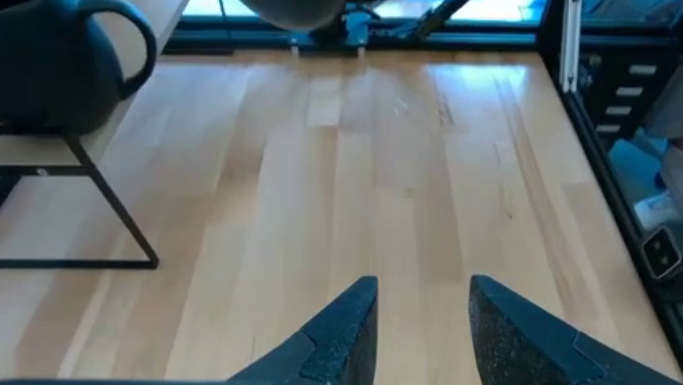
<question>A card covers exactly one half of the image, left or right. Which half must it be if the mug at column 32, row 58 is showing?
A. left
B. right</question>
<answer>B</answer>
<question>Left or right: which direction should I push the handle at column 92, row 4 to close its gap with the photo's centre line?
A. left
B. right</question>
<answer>B</answer>
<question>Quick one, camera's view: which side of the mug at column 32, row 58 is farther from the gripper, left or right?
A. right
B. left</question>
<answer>B</answer>
